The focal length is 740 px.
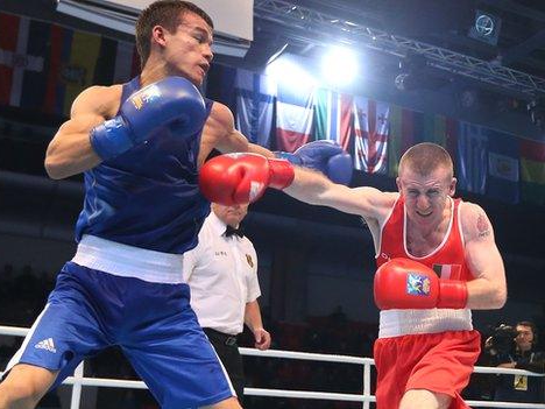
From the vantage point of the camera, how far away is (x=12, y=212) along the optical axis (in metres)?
9.43

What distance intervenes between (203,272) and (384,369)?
100 centimetres

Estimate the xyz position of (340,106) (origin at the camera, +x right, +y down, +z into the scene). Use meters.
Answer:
(0.80, -1.15, 8.66)

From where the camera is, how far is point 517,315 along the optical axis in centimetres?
1280

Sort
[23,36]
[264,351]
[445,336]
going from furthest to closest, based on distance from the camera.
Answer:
[23,36] → [264,351] → [445,336]

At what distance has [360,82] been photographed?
970 centimetres

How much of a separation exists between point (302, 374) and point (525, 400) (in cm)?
498

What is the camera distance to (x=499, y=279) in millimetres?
2402

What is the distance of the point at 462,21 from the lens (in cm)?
745

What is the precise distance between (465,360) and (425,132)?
7.05 metres

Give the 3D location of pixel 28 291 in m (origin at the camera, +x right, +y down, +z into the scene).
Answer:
(-2.91, 1.04, 8.80)

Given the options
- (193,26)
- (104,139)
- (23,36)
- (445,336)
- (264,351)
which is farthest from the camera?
(23,36)

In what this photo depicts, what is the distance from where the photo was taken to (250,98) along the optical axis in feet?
27.1

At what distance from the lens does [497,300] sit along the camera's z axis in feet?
7.78

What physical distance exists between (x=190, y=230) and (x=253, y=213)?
8409 mm

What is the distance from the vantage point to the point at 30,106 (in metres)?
7.53

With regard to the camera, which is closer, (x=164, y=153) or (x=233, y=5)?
(x=164, y=153)

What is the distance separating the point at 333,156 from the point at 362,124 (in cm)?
638

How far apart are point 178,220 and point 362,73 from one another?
782 cm

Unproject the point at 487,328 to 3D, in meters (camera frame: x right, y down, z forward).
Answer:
(3.40, 1.95, 11.65)

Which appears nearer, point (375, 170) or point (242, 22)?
point (242, 22)

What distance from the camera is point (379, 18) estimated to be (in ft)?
26.8

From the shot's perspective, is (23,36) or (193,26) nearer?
(193,26)
